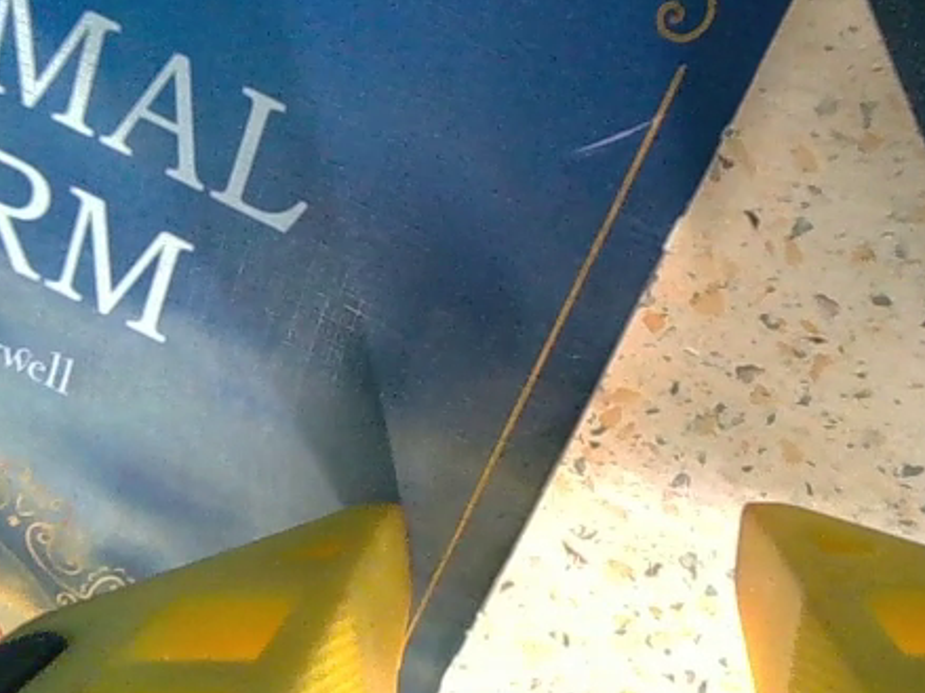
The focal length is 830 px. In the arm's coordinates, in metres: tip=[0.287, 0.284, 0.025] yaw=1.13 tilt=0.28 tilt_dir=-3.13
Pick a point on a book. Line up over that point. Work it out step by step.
Book: at (319, 57)
Spot straight below the gripper: (583, 487)
Gap right in the image ≈ -0.026 m
Gap up in the image ≈ 0.054 m
Image right, in the arm's axes = (cos(yaw), sin(yaw)) = (cos(1.13), sin(1.13)) = (0.427, 0.904)
Image up, in the arm's axes = (-sin(yaw), cos(yaw)) = (-0.904, 0.427)
Move = gap right × image right + gap up × image up = -0.026 × (0.427, 0.904) + 0.054 × (-0.904, 0.427) = (-0.060, 0.000) m
New position = tip + move = (0.287, 0.284) + (-0.060, 0.000) = (0.227, 0.284) m
Distance to move = √((-0.060)² + 0.000²) = 0.060 m
Lined up before moving (within 0.02 m)? 0.060 ≥ 0.02, so no
